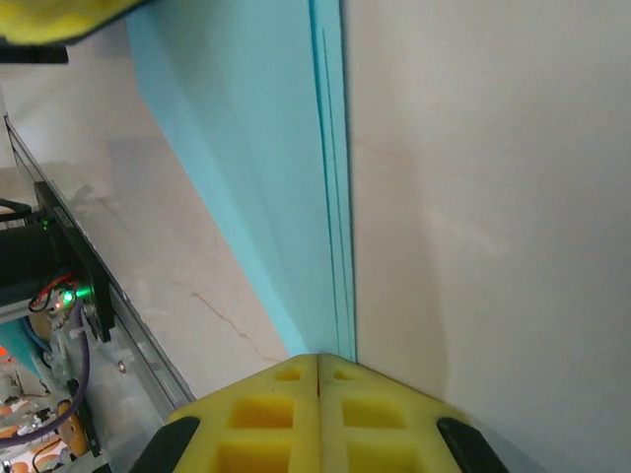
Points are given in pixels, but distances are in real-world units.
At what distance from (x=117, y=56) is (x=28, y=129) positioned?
33.9 cm

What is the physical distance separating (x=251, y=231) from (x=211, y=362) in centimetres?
7.7

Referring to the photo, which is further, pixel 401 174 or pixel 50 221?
pixel 50 221

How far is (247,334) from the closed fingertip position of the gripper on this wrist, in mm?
38

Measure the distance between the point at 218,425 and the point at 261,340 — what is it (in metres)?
0.056

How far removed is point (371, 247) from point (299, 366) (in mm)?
31

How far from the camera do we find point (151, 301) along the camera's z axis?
0.202 metres

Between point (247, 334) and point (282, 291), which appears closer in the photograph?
point (282, 291)

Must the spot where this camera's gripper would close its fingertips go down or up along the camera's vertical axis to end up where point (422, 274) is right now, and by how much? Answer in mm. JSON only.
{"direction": "up", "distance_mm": 27}

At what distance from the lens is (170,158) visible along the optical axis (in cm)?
13.6

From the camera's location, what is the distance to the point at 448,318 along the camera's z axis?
65 mm

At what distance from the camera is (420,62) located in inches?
2.24

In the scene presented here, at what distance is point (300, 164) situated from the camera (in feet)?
0.273

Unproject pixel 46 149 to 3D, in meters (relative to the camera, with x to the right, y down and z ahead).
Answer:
(-0.236, -0.077, 0.339)

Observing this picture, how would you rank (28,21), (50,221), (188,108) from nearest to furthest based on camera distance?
(28,21)
(188,108)
(50,221)

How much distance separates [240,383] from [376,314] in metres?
0.030

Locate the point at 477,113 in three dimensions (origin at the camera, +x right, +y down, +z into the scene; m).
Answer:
(0.022, -0.017, 0.053)

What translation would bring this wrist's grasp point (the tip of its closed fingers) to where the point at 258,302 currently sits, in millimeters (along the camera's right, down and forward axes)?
(-17, -14, 19)

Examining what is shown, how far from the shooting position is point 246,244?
0.110 meters

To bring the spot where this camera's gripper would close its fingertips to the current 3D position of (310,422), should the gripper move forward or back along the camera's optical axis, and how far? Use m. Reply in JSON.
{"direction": "back", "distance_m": 0.031}

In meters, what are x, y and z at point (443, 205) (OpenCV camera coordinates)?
(0.020, -0.005, 0.060)

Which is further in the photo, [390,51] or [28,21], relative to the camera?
[28,21]

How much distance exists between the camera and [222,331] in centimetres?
14.0

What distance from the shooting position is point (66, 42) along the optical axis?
0.105 meters

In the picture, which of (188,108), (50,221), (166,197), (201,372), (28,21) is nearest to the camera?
(28,21)

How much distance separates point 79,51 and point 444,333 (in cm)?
21.5

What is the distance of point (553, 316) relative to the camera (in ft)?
0.170
